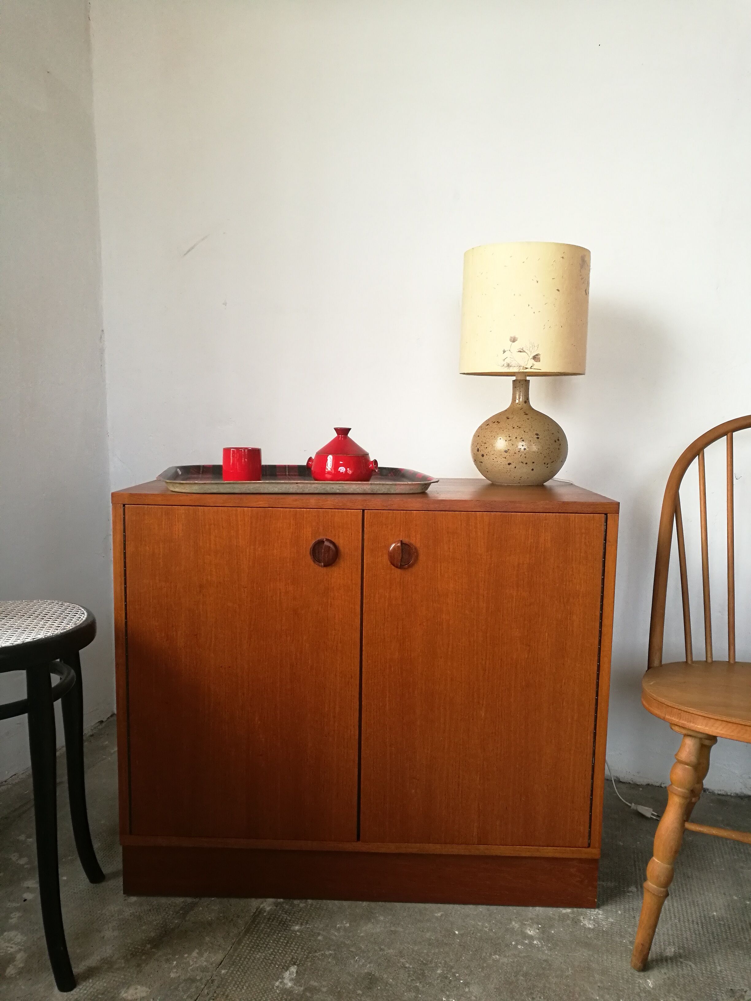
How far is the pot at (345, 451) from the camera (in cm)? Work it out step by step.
Endpoints: (306, 462), (377, 462)
Actual size ≈ 14.2 cm
Size in the image = 377 − 306 = 71 px
Focal length ≈ 780 px
Depth = focal length × actual size ÷ size in the image = 780 × 14.2 ÷ 71 = 156.0 cm
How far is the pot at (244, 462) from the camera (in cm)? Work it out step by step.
Endpoints: (222, 464), (261, 464)
Actual size ≈ 7.6 cm
Size in the image = 261 − 222 = 39 px
Depth = focal length × actual size ÷ size in the image = 780 × 7.6 ÷ 39 = 152.0 cm
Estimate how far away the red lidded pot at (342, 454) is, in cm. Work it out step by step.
Endpoints: (306, 463), (377, 463)
Actual size ≈ 14.3 cm
Size in the image = 377 − 306 = 71 px
Depth = focal length × actual size ÷ size in the image = 780 × 14.3 ÷ 71 = 157.1 cm
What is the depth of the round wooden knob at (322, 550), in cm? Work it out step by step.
Endpoints: (324, 537), (324, 567)
Actual size ≈ 5.1 cm
Size in the image = 567 − 537 = 30 px
Depth = focal length × actual size ÷ size in the image = 780 × 5.1 ÷ 30 = 132.6 cm
